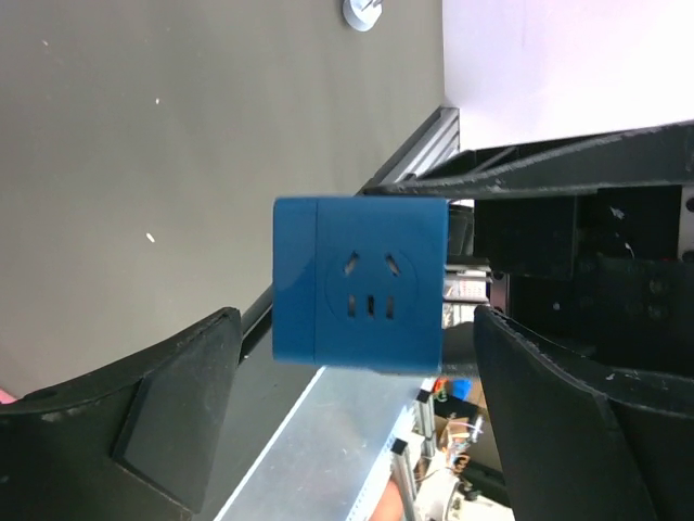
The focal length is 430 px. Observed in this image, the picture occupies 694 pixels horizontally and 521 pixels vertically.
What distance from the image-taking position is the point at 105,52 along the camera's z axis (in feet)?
0.782

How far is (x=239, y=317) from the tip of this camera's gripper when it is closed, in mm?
41

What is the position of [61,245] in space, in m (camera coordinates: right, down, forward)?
(-0.167, -0.009, 0.240)

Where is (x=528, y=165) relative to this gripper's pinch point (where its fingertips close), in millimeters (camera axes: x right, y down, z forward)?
(63, -54, 5)

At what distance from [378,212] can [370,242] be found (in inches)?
0.40

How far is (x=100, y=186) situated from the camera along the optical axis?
0.826ft

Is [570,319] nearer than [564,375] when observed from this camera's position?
No

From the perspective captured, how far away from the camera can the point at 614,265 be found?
170 millimetres

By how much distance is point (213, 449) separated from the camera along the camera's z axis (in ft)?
0.403

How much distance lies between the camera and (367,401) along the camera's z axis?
0.676 m

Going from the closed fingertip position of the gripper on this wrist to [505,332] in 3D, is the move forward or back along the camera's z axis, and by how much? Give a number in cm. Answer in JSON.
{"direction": "back", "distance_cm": 3.4}

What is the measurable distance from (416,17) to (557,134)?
32.3 centimetres

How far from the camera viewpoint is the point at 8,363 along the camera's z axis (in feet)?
0.753

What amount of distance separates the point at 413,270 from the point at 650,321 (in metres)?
0.101

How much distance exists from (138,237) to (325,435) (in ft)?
1.322

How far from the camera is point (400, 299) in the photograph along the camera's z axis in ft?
0.454

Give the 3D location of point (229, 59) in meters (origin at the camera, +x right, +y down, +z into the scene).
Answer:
(-0.092, -0.150, 0.313)

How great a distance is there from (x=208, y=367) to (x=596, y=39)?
0.711m

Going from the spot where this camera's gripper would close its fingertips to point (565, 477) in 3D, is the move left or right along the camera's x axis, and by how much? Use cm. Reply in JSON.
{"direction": "right", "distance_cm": 4.1}

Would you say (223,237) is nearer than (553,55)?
Yes

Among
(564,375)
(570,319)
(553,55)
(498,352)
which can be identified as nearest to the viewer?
(564,375)

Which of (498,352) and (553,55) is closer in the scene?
(498,352)

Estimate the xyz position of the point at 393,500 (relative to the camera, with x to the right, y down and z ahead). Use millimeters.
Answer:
(87, 514, 902)

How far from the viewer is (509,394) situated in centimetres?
11.3

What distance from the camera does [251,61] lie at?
0.331m

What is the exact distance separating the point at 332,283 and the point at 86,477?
85 mm

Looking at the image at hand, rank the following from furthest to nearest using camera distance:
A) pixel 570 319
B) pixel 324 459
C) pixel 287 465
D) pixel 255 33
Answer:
pixel 324 459 → pixel 287 465 → pixel 255 33 → pixel 570 319
